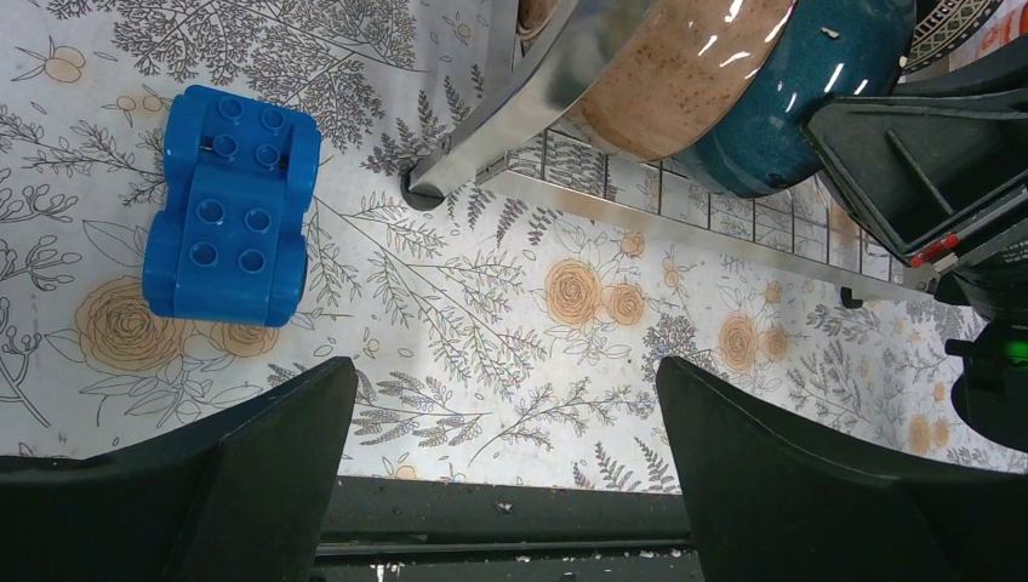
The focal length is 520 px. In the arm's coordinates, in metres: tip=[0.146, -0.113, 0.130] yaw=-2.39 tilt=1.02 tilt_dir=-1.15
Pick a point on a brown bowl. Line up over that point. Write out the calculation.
Brown bowl: pixel (673, 84)
Where the gripper would land: (395, 347)
Gap right in the image ≈ 0.065 m
Gap up in the image ≈ 0.096 m
Image right, in the arm's axes = (cos(yaw), sin(yaw)) = (cos(-2.39), sin(-2.39)) = (-0.731, -0.683)
Image up, in the arm's axes = (-sin(yaw), cos(yaw)) = (0.683, -0.731)
Move = gap right · image right + gap up · image up = 0.065 · (-0.731, -0.683) + 0.096 · (0.683, -0.731) = (0.018, -0.115) m
Goal = tip + move = (0.146, -0.113) + (0.018, -0.115) = (0.164, -0.228) m
Distance to move = √(0.018² + (-0.115)²) = 0.116 m
Lined up already (within 0.02 m)? 0.116 ≥ 0.02, so no
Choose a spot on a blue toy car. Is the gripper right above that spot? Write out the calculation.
Blue toy car: pixel (226, 247)
Where the gripper would land: (395, 347)
Gap right in the image ≈ -0.074 m
Gap up in the image ≈ 0.039 m
Image right, in the arm's axes = (cos(yaw), sin(yaw)) = (cos(-2.39), sin(-2.39)) = (-0.731, -0.683)
Image up, in the arm's axes = (-sin(yaw), cos(yaw)) = (0.683, -0.731)
Move = gap right · image right + gap up · image up = -0.074 · (-0.731, -0.683) + 0.039 · (0.683, -0.731) = (0.081, 0.022) m
Goal = tip + move = (0.146, -0.113) + (0.081, 0.022) = (0.227, -0.091) m
Distance to move = √(0.081² + 0.022²) = 0.084 m
Lined up (within 0.02 m)? 0.084 ≥ 0.02, so no
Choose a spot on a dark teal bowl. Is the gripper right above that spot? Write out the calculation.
Dark teal bowl: pixel (844, 43)
Where the gripper would land: (395, 347)
Gap right in the image ≈ 0.136 m
Gap up in the image ≈ 0.121 m
Image right, in the arm's axes = (cos(yaw), sin(yaw)) = (cos(-2.39), sin(-2.39)) = (-0.731, -0.683)
Image up, in the arm's axes = (-sin(yaw), cos(yaw)) = (0.683, -0.731)
Move = gap right · image right + gap up · image up = 0.136 · (-0.731, -0.683) + 0.121 · (0.683, -0.731) = (-0.017, -0.181) m
Goal = tip + move = (0.146, -0.113) + (-0.017, -0.181) = (0.129, -0.294) m
Distance to move = √((-0.017)² + (-0.181)²) = 0.182 m
Lined up (within 0.02 m)? 0.182 ≥ 0.02, so no
